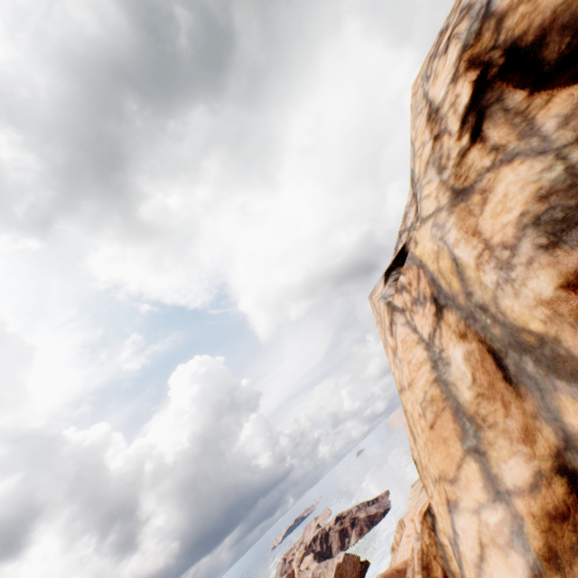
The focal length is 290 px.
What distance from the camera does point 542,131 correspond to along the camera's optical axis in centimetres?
246

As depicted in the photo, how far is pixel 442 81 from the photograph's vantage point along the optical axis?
3855mm

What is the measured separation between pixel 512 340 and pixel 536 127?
185cm

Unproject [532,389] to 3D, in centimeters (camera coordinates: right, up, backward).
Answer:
(203, -84, -241)

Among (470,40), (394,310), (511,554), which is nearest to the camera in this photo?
(511,554)

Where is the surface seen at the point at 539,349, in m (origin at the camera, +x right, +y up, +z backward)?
(1.94, -0.47, -2.24)

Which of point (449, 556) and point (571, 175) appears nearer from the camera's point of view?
point (571, 175)

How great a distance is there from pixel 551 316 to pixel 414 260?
212 centimetres

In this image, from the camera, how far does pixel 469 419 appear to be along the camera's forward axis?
3123mm

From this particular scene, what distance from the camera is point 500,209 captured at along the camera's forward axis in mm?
2570

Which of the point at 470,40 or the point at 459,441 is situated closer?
the point at 459,441

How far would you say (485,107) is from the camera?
9.83 feet

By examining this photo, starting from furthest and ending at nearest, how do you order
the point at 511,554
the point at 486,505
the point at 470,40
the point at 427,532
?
1. the point at 427,532
2. the point at 470,40
3. the point at 486,505
4. the point at 511,554

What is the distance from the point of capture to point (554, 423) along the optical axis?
225cm

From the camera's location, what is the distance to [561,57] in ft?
8.30

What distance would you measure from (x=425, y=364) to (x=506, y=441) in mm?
1351

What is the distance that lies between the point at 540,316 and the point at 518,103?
2054 mm

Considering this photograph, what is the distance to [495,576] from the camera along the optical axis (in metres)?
2.48

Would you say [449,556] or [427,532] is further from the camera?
[427,532]

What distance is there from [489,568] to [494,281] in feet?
8.26

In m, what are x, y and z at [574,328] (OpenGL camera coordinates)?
(1.87, -0.26, -1.90)

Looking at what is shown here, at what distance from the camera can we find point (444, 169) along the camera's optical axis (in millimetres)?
3451

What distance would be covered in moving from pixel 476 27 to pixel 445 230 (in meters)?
2.49
